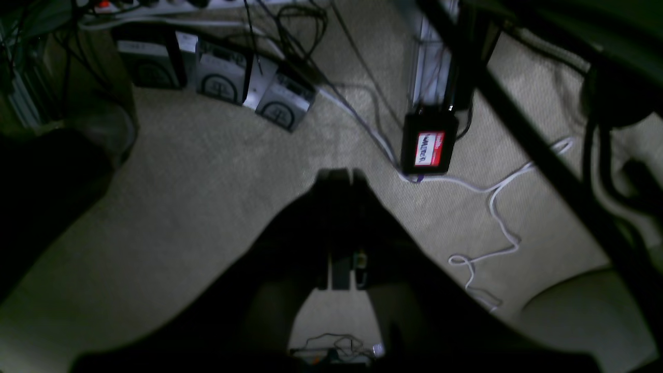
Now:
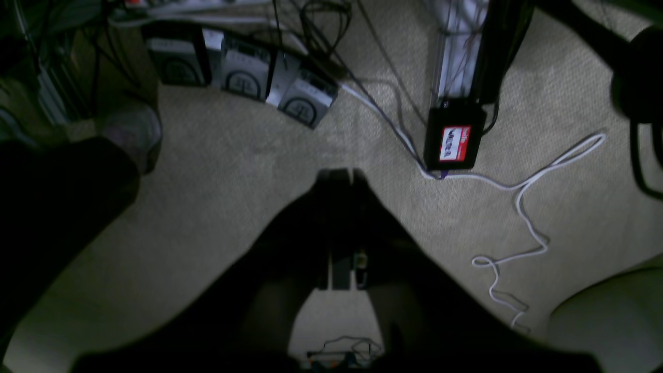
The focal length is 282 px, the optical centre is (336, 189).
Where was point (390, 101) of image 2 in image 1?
[368, 106]
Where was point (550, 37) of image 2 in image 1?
[519, 47]
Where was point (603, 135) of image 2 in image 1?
[570, 142]
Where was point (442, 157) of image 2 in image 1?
[417, 162]
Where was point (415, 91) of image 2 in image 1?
[392, 97]
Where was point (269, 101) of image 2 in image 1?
[247, 105]
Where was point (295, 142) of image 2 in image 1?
[274, 145]
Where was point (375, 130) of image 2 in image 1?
[353, 134]
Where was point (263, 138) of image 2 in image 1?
[241, 141]
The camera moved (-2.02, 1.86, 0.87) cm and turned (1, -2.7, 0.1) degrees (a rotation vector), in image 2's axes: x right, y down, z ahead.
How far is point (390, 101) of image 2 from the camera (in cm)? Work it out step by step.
Match in image 1: (368, 106)
Lens distortion: small
Corrected for the turn = (368, 106) rotated by (-1, 2.7, -0.1) degrees = (381, 111)
Shift in y = 111 − 101 = 10 px
Pixels from centre = 111 − 189 = -78 px
Depth = (focal length × move down − pixels from centre × move ahead) / shift = (282 × 1.86 − (-78) × 0.87) / 10 = (524.52 − (-67.86)) / 10 = 592.38 / 10 = 59.2 cm
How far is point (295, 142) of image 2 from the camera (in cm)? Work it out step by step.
Match in image 1: (274, 145)
Lens distortion: small
Corrected for the turn = (274, 145) rotated by (-1, 2.7, -0.1) degrees = (288, 151)
Shift in y = 151 − 142 = 9 px, too small to triangulate
Estimated depth ≈ 67.4 cm
